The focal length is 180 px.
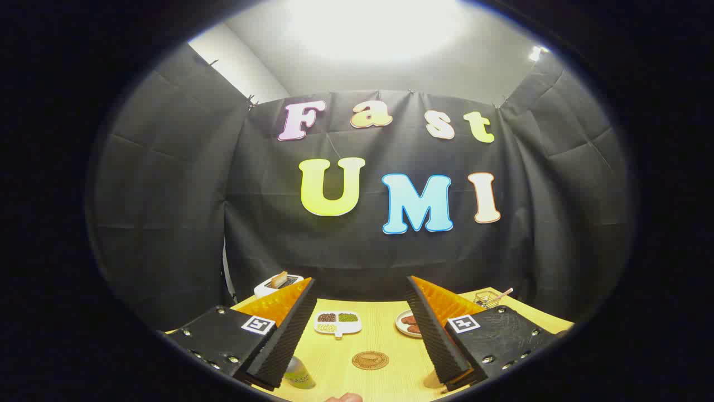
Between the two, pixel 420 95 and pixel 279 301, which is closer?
pixel 279 301

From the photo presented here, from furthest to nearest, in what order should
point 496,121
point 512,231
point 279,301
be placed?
point 496,121 → point 512,231 → point 279,301

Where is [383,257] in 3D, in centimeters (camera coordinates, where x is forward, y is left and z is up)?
(76.2, -9.0, -24.3)

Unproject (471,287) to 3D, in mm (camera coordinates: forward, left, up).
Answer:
(731, -554, -466)

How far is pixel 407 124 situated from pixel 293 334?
3.407ft

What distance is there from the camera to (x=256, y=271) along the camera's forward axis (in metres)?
0.751

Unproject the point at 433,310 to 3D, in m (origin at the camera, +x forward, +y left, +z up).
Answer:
(0.091, -0.044, -0.072)

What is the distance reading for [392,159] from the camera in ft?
2.740

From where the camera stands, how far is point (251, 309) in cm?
8.2

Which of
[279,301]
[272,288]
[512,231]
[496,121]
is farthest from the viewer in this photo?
[496,121]

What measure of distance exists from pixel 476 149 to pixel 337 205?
0.842m

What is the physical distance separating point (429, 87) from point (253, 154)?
190.7 centimetres

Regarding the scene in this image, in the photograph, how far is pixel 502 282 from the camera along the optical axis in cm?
72.6

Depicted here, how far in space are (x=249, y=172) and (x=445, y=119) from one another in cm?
116.7

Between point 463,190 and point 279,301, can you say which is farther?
point 463,190

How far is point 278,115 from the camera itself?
889 millimetres

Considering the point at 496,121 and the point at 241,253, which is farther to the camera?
the point at 496,121

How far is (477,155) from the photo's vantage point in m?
0.840

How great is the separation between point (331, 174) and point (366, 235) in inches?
13.90

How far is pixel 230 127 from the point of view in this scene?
779 mm

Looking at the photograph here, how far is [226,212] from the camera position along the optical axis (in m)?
0.784

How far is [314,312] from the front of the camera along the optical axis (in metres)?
0.563

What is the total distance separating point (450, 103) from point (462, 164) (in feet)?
1.782
